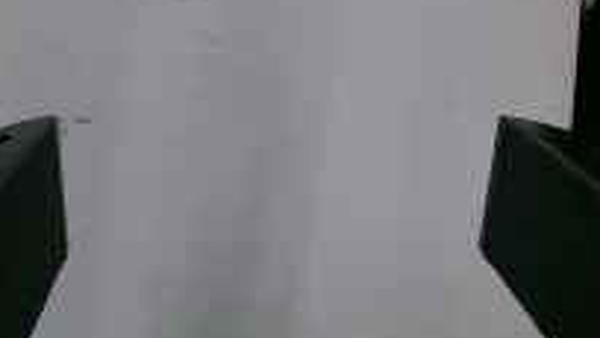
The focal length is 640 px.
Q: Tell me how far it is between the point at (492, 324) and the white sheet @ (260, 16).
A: 12.2 cm.
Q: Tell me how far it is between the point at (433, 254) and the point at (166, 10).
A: 11.3 cm.
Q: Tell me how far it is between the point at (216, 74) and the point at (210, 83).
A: 0.3 cm.
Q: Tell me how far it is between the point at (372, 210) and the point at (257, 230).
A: 3.7 cm.
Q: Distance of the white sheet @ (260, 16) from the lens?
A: 19.6 cm.
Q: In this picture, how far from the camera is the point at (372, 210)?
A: 20.5 cm.
